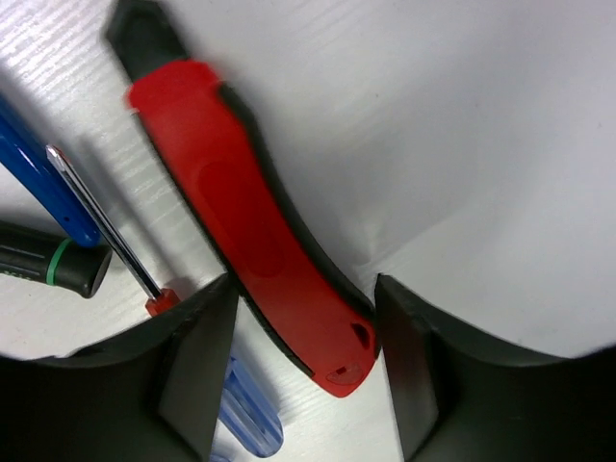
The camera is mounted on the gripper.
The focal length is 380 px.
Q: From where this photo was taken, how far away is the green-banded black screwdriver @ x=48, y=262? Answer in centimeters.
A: about 11.9 centimeters
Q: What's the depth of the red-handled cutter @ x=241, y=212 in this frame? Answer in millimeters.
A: about 116 millimeters
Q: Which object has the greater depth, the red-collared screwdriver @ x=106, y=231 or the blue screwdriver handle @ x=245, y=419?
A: the blue screwdriver handle
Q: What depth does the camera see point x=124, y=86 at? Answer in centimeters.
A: about 11.2 centimeters
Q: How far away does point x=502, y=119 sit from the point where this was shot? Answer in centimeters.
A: about 13.5 centimeters
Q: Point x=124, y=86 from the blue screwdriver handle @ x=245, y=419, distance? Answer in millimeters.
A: about 141 millimeters
